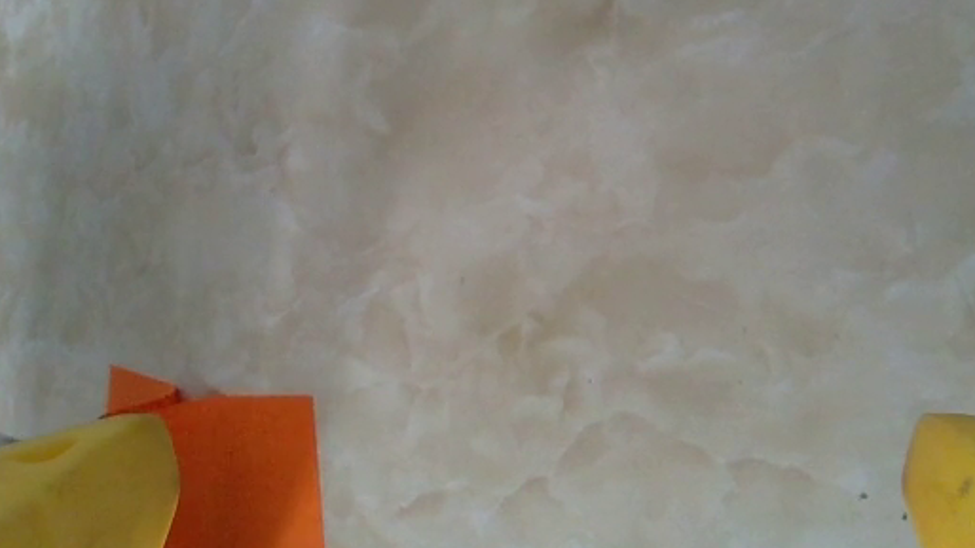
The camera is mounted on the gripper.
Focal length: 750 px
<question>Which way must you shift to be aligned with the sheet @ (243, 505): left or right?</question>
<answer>left</answer>
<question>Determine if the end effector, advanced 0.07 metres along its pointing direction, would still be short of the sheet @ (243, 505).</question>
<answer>yes</answer>
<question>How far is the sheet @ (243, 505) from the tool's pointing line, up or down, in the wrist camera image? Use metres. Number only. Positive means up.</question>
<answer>-0.154</answer>
